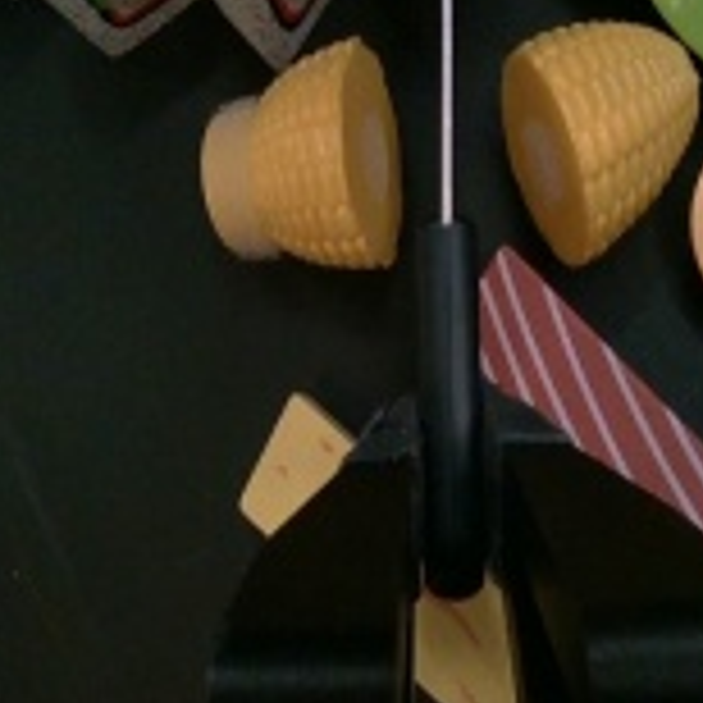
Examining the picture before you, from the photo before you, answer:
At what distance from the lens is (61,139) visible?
219 millimetres

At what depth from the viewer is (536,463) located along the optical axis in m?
0.104

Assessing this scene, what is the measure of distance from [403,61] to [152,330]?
0.292 feet

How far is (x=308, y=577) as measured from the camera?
0.085 meters

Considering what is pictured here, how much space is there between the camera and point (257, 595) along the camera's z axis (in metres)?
0.082

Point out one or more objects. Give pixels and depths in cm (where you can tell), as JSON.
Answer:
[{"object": "red-and-white striped strip", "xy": [623, 413], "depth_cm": 16.0}, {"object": "pale cheese wedge", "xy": [299, 458], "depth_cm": 18.2}, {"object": "paring knife", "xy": [431, 335]}]

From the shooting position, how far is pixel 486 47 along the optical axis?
0.620 ft

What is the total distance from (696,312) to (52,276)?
0.177 m

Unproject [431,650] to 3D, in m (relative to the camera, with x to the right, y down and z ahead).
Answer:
(0.019, 0.054, 0.172)

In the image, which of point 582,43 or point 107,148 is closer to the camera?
point 582,43

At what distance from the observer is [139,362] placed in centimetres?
20.5

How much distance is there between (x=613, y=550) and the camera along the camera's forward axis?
3.27 inches

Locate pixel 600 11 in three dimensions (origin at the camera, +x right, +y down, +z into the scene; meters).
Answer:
(0.065, -0.066, 0.181)

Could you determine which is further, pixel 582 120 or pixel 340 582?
pixel 582 120

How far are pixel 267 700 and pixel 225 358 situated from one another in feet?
0.427

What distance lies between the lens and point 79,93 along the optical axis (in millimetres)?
219

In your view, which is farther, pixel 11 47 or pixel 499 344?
pixel 11 47

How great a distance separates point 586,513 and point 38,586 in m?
0.168
